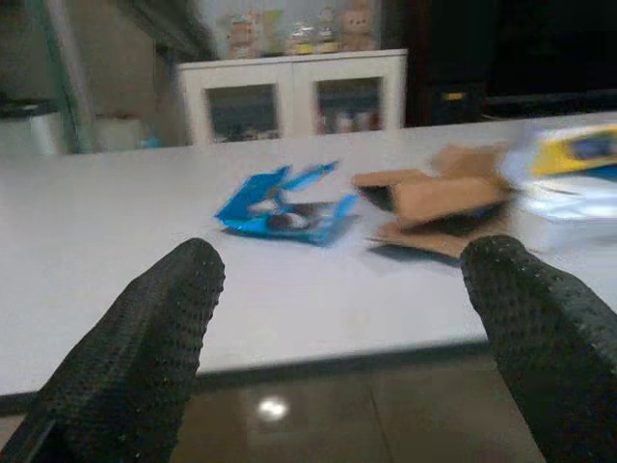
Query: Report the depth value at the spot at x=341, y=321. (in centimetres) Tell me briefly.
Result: Maybe 24.9 centimeters.
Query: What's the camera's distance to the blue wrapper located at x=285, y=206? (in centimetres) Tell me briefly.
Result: The depth is 39.8 centimeters.
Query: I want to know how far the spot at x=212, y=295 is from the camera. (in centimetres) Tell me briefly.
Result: Somewhere near 9.7 centimeters.
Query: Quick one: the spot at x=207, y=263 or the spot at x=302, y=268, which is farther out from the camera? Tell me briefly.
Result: That's the spot at x=302, y=268.
